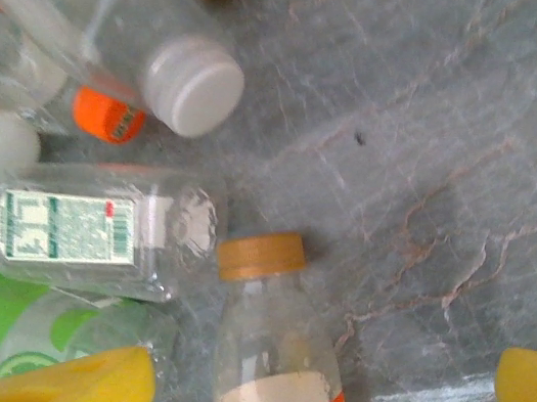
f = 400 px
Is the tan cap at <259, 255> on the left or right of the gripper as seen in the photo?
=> left
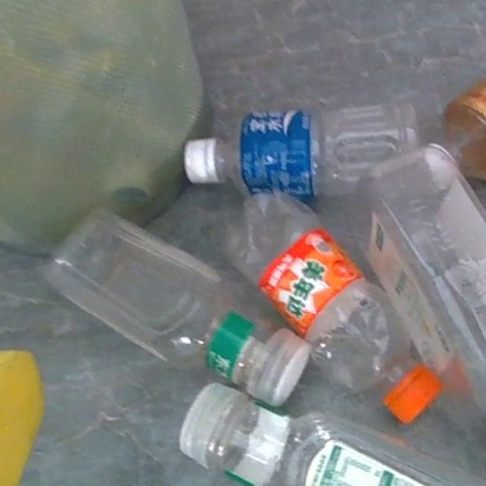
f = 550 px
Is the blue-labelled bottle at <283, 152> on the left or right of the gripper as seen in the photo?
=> left
